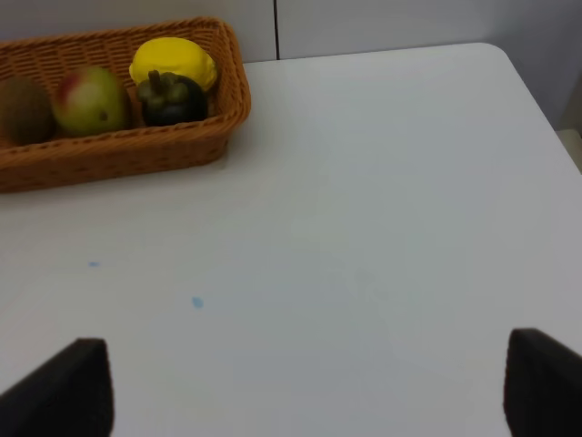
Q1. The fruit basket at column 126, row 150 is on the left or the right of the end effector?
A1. The answer is left.

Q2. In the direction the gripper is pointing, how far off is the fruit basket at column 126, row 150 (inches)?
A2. Still 15.0 inches.

